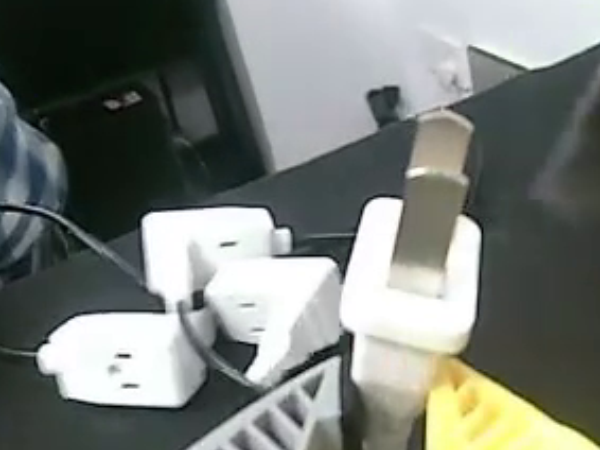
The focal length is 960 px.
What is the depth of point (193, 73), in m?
1.595
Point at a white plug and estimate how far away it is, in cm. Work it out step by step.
Pixel: (113, 359)
Edges: (37, 359), (202, 359)
Apparent size = 202 - 37 = 165 px
Actual size: about 6.4 cm
Depth = focal length * actual size / apparent size = 960 * 6.4 / 165 = 37.2 cm
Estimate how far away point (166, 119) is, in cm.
159.3
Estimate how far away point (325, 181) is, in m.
0.474
